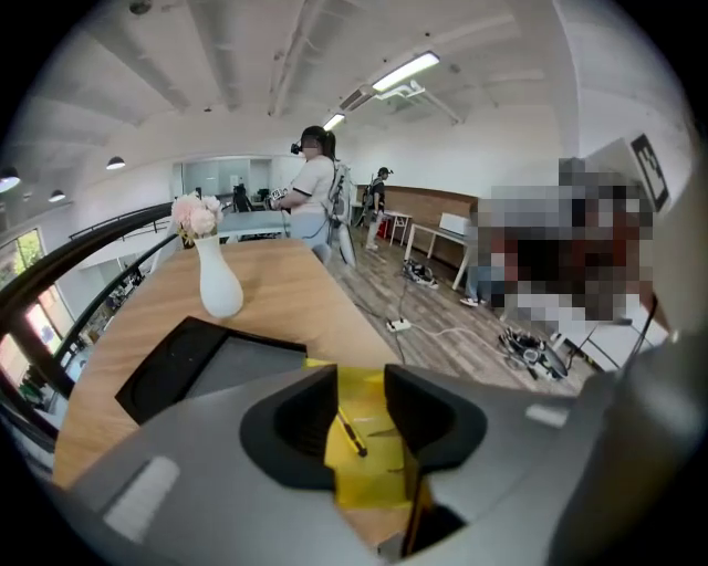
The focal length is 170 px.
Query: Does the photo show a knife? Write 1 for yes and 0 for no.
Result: 1
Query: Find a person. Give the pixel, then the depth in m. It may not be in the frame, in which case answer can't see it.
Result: (x=316, y=194), 1.05 meters
